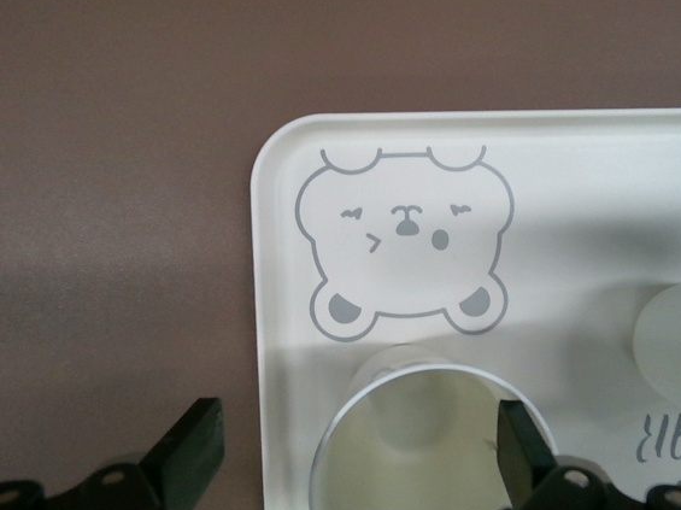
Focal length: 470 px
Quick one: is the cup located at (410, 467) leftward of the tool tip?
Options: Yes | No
No
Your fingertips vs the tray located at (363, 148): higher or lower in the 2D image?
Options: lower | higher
lower
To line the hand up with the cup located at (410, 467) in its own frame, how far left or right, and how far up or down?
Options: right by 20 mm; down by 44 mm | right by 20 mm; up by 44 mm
right by 20 mm; down by 44 mm
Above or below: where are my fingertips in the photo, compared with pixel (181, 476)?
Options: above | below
above
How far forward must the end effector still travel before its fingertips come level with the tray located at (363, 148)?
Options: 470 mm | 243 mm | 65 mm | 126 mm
65 mm
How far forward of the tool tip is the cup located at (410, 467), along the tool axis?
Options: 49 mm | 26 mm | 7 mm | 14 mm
49 mm
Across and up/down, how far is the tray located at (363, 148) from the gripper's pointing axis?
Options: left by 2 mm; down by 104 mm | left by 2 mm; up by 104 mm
left by 2 mm; up by 104 mm
